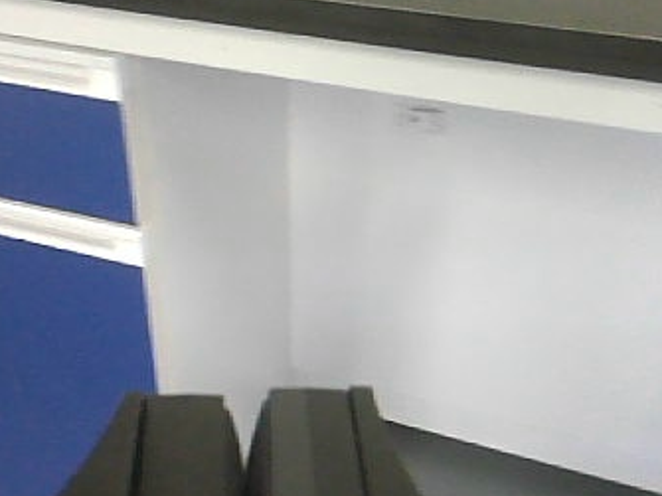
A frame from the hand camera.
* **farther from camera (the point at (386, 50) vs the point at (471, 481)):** the point at (471, 481)
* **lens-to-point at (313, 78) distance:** 58.9 centimeters
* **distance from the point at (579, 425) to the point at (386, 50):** 72.8 centimeters
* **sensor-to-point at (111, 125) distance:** 68.1 centimeters
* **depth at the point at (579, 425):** 116.5 centimeters
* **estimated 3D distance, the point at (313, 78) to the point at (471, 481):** 76.9 centimeters
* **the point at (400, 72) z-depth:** 56.5 centimeters
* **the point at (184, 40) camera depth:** 60.0 centimeters
